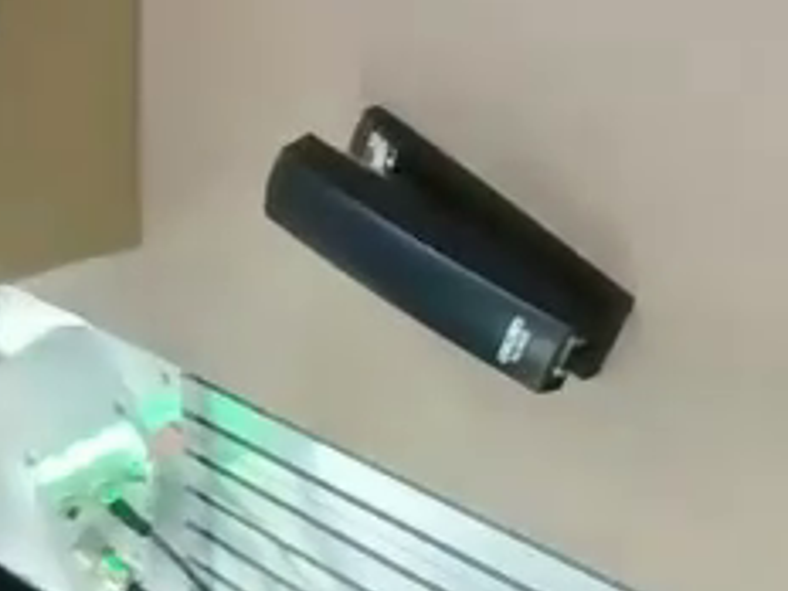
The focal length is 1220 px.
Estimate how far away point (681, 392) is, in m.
0.363
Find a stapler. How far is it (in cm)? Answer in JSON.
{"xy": [446, 253], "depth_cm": 36.2}
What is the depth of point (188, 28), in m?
0.468
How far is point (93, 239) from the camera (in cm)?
52.0
